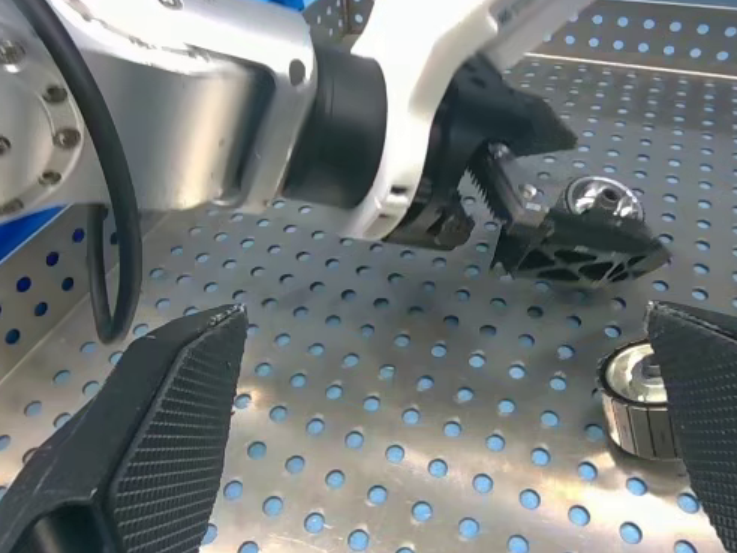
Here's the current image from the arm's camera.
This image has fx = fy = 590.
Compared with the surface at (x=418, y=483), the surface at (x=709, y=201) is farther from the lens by 0.087 m.
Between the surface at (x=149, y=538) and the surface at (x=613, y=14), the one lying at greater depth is the surface at (x=613, y=14).
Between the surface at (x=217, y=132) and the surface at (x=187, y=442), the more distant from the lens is the surface at (x=217, y=132).
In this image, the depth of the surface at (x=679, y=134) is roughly 0.338 m.
